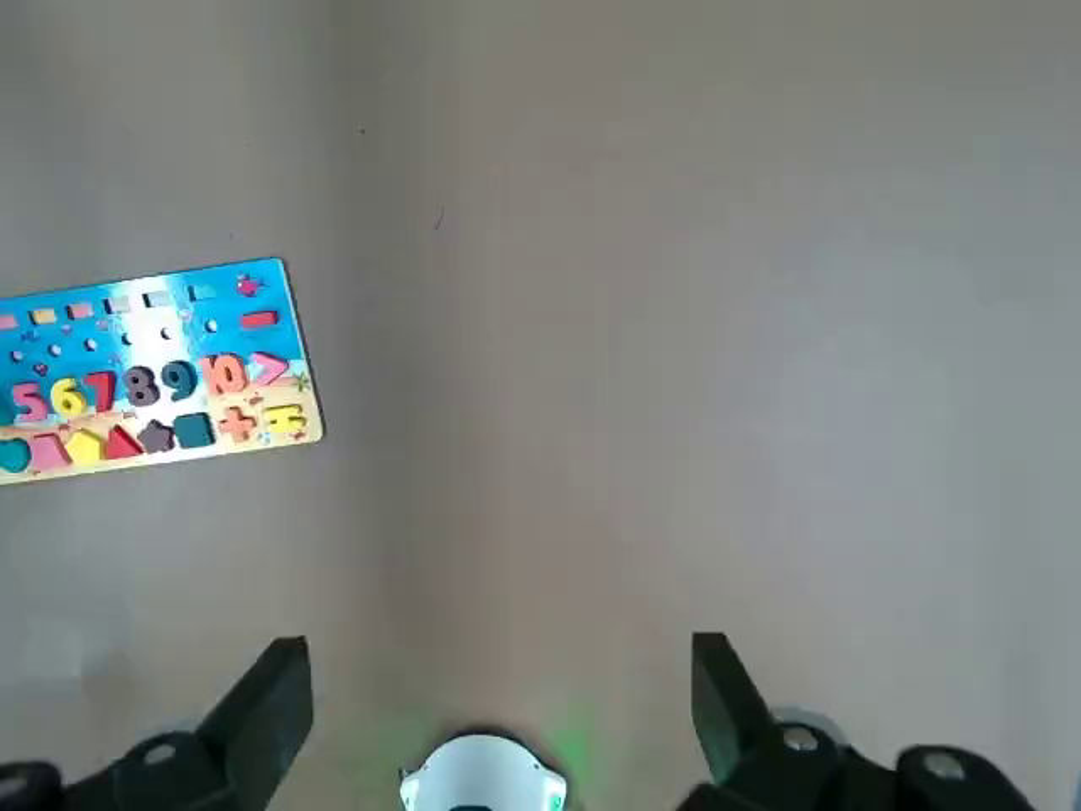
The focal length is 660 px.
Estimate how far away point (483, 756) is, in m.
0.70
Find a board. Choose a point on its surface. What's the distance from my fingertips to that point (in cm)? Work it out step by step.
Where the fingertips would meet: at (506, 637), depth ≈ 15.6 cm
Board: at (171, 367), depth ≈ 61.9 cm
Ahead = object depth − fingertip depth = 61.9 − 15.6 = 46.3 cm
Right of the fingertips ≈ -34.5 cm
Down from the fingertips ≈ -9.4 cm
Distance = √(ahead² + right² + down²) = √(46.3² + (-34.5)² + (-9.4)²) = 58.5 cm
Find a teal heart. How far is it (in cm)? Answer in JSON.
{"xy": [12, 451], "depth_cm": 64.0}
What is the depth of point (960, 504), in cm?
65.1
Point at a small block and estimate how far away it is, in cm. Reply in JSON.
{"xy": [193, 431], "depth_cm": 63.7}
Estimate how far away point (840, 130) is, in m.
0.56
